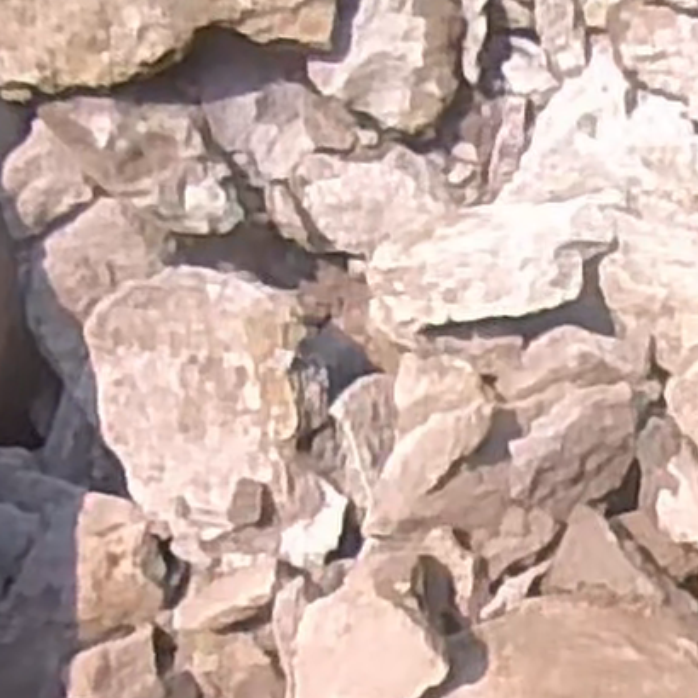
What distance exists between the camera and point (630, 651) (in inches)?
25.44

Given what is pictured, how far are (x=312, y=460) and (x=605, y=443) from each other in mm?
188

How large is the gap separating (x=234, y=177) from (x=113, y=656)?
0.30 metres

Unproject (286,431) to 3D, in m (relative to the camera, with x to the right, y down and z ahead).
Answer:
(-0.035, 0.048, 0.765)

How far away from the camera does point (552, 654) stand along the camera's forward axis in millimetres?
658

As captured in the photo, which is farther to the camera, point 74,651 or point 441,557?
point 74,651

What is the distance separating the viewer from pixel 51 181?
0.81 m

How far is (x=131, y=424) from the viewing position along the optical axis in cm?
82.2

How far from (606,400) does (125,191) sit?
29.8 cm

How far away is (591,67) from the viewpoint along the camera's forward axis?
2.487 ft

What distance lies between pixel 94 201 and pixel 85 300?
6.1 centimetres

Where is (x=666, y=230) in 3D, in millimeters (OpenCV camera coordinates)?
(177, -66, 712)

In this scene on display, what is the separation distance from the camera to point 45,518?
2.714 ft

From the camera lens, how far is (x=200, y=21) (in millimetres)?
761

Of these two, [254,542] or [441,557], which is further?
[254,542]

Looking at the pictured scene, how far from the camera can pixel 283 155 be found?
0.84 metres

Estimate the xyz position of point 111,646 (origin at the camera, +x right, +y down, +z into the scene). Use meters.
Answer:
(-0.144, 0.183, 0.826)

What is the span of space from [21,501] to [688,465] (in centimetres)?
41.0

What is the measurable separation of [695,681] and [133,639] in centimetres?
36.1

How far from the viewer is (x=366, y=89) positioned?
794 mm
